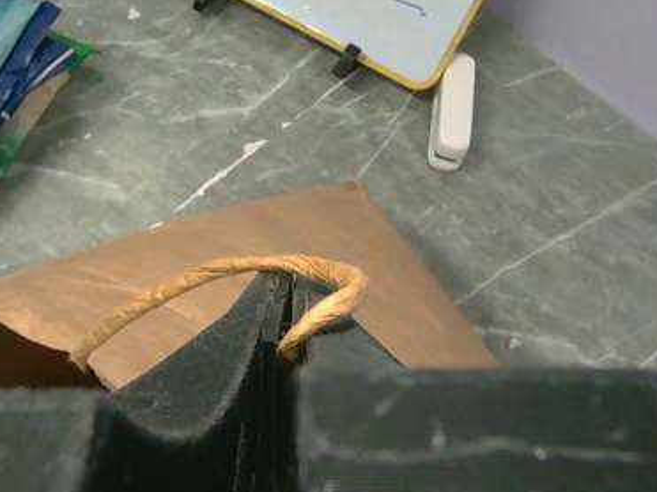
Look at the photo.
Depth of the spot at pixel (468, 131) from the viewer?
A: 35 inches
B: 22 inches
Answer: B
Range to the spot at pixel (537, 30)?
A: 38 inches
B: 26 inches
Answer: B
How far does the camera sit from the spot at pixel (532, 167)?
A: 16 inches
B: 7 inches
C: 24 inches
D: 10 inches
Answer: C
